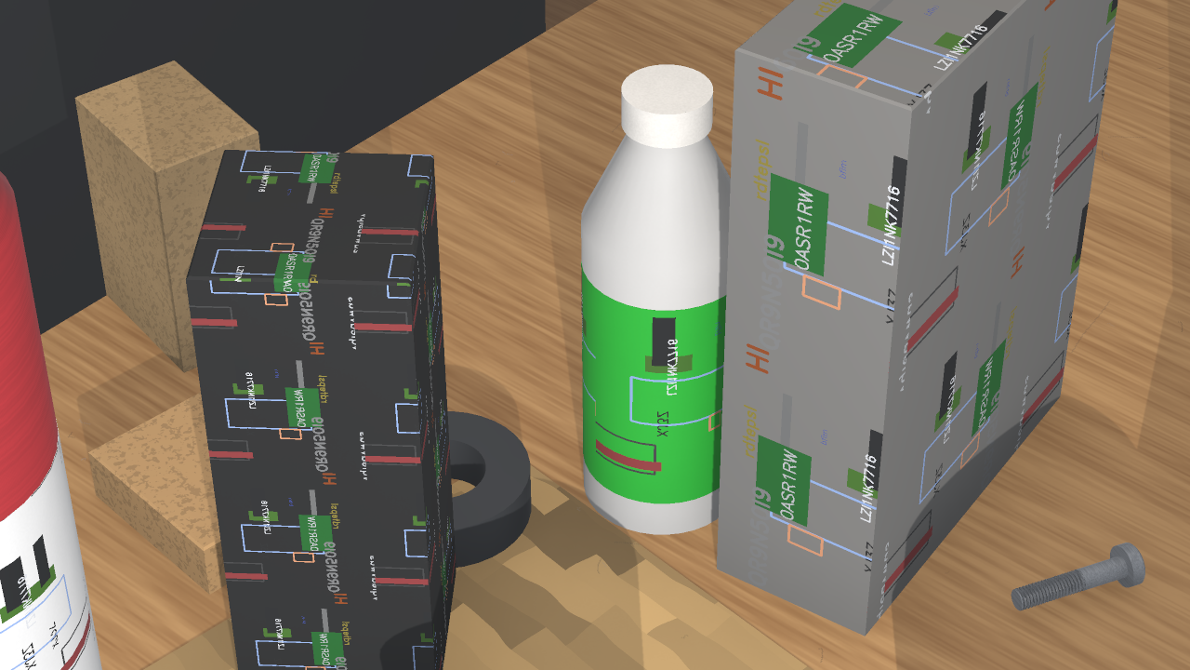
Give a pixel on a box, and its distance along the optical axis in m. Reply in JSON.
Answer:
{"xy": [155, 191], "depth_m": 0.913}

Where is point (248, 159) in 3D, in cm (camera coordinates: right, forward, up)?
(-10.6, 76.3, 5.4)

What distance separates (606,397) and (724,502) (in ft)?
0.179

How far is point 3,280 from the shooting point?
2.097 feet

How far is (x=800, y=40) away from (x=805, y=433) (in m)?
0.139

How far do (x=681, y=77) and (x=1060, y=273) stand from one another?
0.566 ft

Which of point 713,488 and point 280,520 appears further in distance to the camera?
point 713,488

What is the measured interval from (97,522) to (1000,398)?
0.329 metres

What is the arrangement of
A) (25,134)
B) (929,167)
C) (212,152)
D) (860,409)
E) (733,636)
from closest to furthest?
(929,167) < (860,409) < (733,636) < (212,152) < (25,134)

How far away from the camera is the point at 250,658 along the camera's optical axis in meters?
0.813

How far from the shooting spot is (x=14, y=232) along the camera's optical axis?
2.113 feet

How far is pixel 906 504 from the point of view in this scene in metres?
0.839

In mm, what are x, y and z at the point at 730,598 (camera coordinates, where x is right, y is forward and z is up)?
(47, 866, -92)

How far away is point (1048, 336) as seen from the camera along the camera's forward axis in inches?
35.79

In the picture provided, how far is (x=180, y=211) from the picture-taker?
3.024 feet

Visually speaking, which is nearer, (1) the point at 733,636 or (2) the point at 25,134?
(1) the point at 733,636

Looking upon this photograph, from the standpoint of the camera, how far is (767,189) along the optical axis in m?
0.766

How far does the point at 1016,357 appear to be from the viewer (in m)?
0.886
